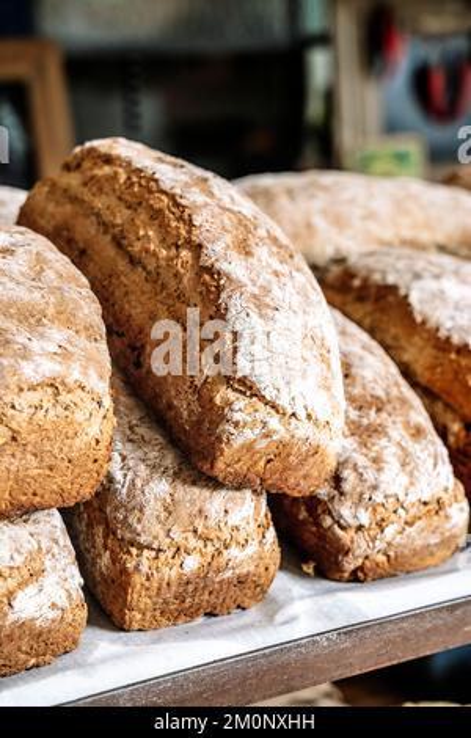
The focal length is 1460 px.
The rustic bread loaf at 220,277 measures 0.12 m across.
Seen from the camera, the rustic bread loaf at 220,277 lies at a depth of 0.81 m.
